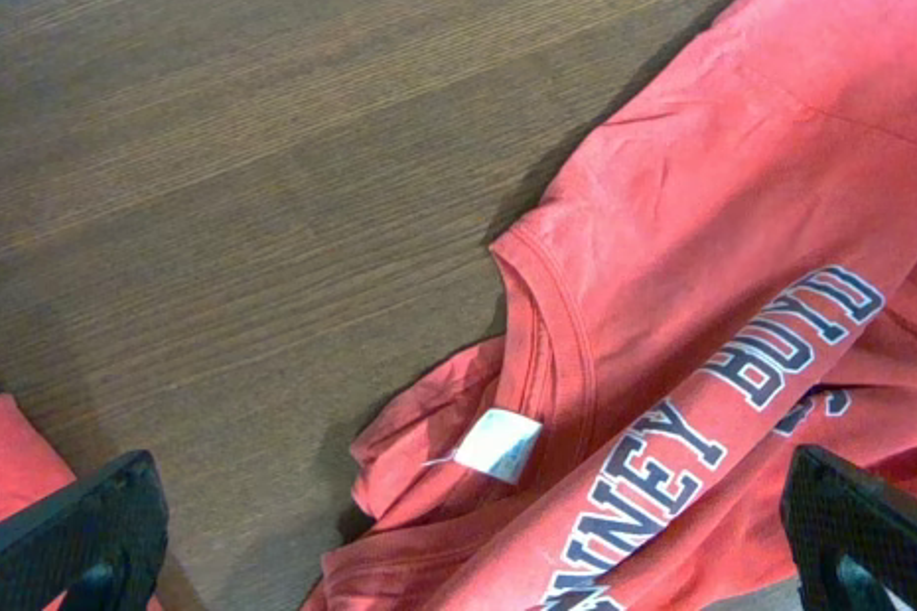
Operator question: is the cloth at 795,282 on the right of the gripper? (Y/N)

Y

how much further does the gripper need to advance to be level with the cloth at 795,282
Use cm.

21.1 centimetres in the pointing direction.

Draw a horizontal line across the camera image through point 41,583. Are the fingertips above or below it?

In the camera image, the fingertips are above point 41,583.

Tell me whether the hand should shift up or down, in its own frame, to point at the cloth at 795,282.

It's down.

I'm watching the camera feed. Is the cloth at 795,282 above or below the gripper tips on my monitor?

The cloth at 795,282 appears above the gripper tips in the image.

